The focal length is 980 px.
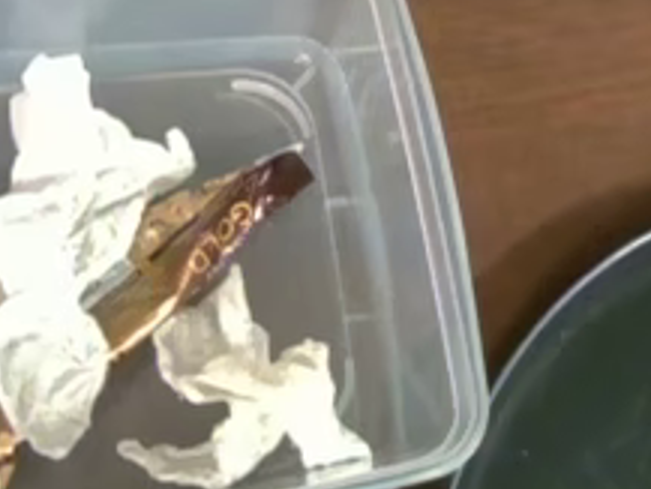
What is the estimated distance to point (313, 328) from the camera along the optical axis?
0.385 m

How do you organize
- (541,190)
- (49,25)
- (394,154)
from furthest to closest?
1. (541,190)
2. (49,25)
3. (394,154)

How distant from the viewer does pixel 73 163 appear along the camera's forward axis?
1.199 feet

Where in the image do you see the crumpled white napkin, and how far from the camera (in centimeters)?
(67, 280), 34.0 centimeters

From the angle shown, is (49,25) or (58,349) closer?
(58,349)

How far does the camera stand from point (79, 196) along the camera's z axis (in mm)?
358

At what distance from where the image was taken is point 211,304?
1.155ft

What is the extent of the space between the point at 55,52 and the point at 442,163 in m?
0.172

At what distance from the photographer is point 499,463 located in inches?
14.72

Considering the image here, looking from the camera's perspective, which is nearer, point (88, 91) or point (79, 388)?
point (79, 388)

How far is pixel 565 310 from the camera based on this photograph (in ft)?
1.242

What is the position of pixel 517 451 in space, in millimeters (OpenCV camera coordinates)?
(74, 79, 376)

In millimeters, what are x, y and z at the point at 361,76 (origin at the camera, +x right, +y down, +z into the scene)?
(14, -62, 358)

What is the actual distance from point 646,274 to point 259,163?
0.545ft

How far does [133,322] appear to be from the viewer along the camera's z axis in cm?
34.6

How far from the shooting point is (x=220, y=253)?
356 millimetres

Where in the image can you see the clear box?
(385, 115)

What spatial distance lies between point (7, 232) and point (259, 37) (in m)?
0.125

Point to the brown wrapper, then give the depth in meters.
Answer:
[187, 241], 0.357 meters

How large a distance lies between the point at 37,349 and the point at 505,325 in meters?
0.176
